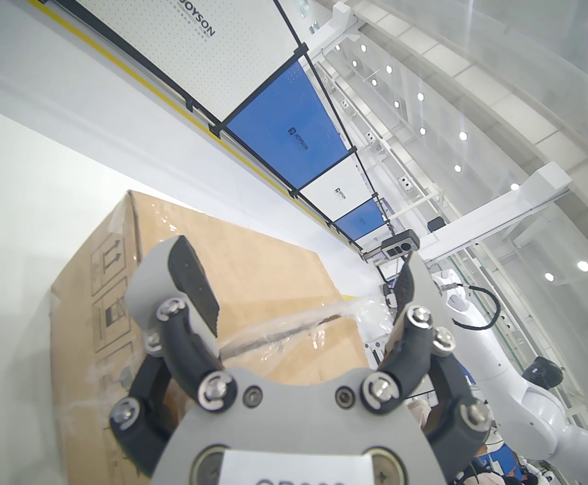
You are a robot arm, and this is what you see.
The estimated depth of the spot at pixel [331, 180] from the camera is 3.38m.
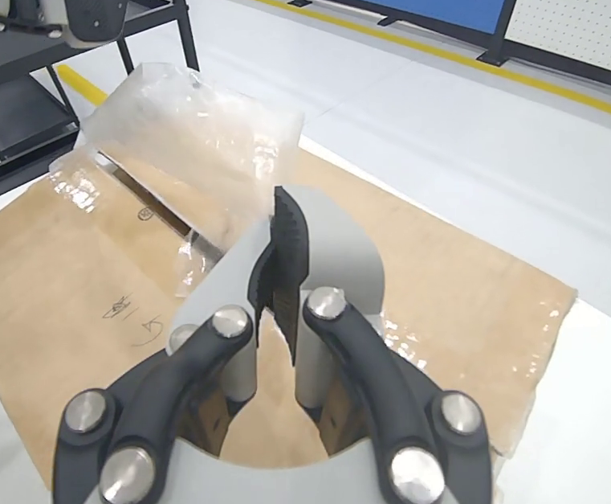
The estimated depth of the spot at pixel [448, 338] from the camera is 0.19m.
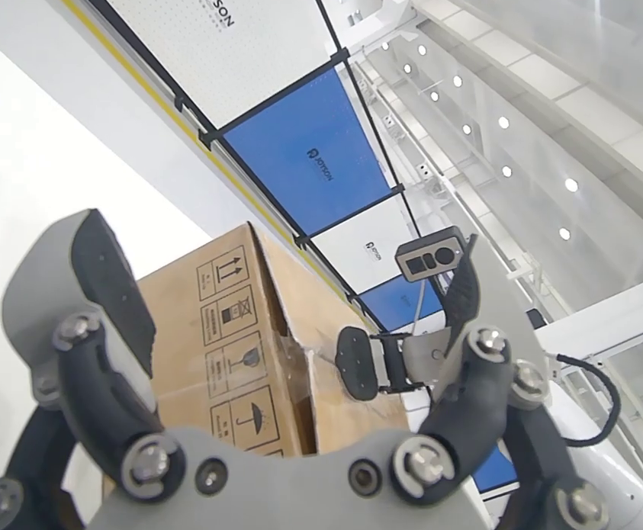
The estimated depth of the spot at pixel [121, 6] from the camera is 1.75m.
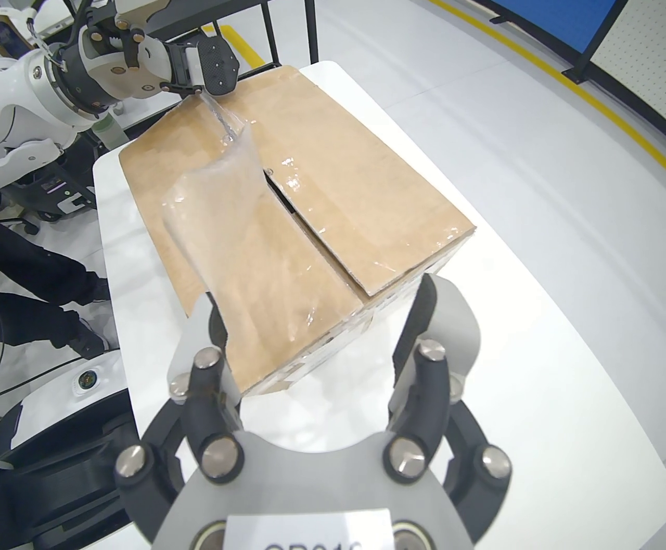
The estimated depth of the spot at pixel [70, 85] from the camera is 0.22m.
